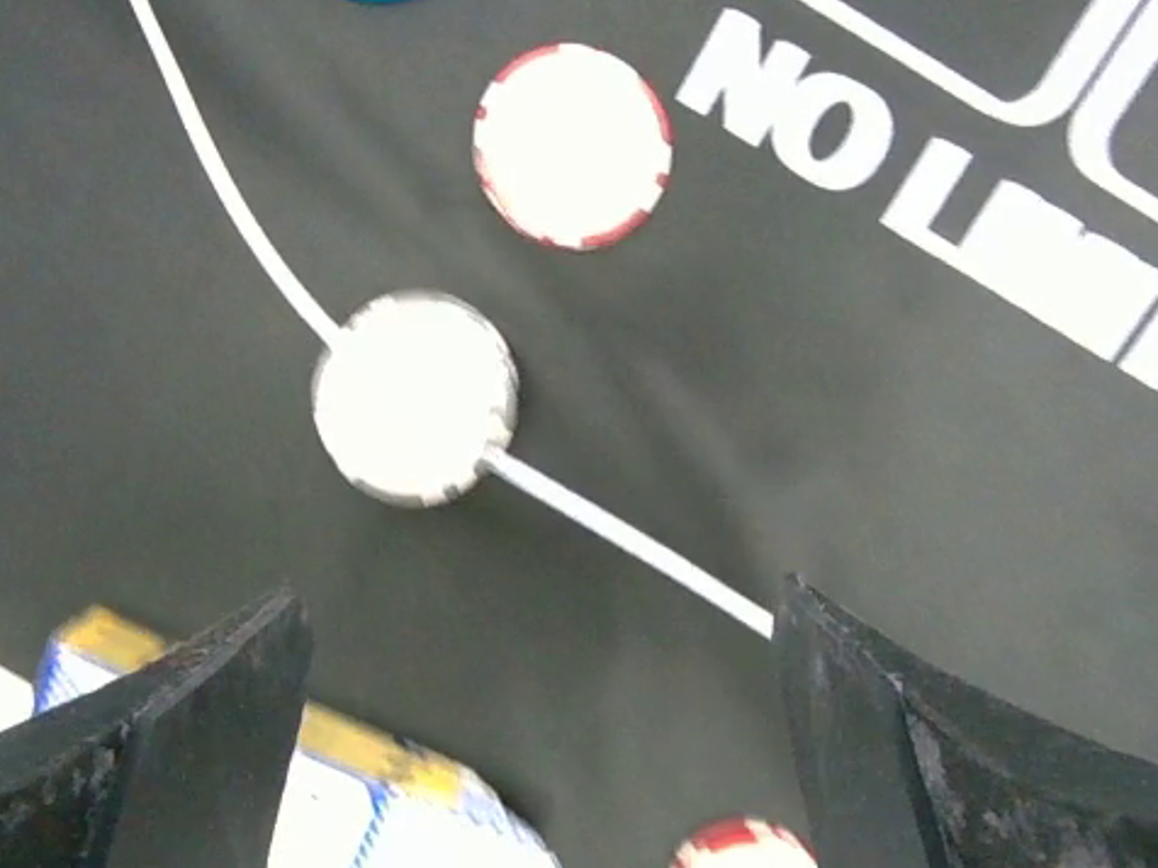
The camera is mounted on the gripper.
What gripper opening do I need for the red-edged chip at pixel (575, 147) (centimeters)? Just the number.
=> 4.3
camera to the white chip at pixel (414, 399) distance pls
I need it in centimeters. Just the number.
=> 20.5
